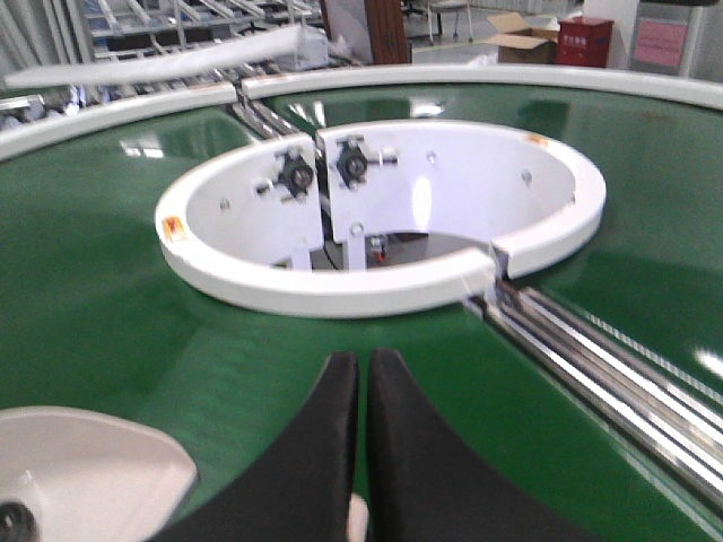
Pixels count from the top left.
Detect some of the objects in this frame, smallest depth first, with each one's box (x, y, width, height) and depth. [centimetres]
- metal rail: [470, 282, 253, 231], 44.2 cm
- black knob: [277, 152, 38, 47], 101.7 cm
- black knob: [337, 141, 31, 48], 106.9 cm
- metal rail: [233, 96, 67, 42], 129.3 cm

